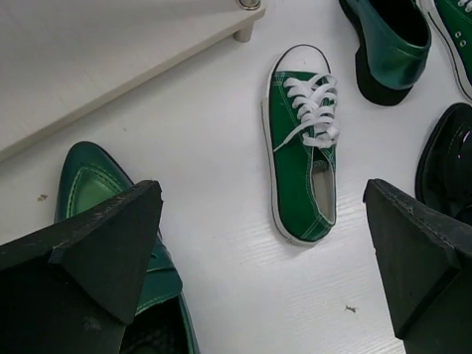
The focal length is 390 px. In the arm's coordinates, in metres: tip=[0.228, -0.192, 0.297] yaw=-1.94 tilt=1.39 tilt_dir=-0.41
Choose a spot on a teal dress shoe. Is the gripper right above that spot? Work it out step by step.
Teal dress shoe: at (86, 189)
Going straight down, the gripper lands at: (214, 292)
Offset right in the image: about -0.129 m
Offset up in the image: about 0.081 m
Image right, in the arm's axes = (cos(yaw), sin(yaw)) = (cos(-1.94), sin(-1.94)) = (-0.361, -0.933)
Image up, in the arm's axes = (-sin(yaw), cos(yaw)) = (0.933, -0.361)
Move = offset right * image right + offset up * image up = -0.129 * (-0.361, -0.933) + 0.081 * (0.933, -0.361) = (0.122, 0.091) m
Target = tip + move = (0.228, -0.192) + (0.122, 0.091) = (0.350, -0.101) m
Distance to move = sqrt(0.122^2 + 0.091^2) = 0.152 m
Lined up (within 0.02 m)? 0.152 >= 0.02, so no
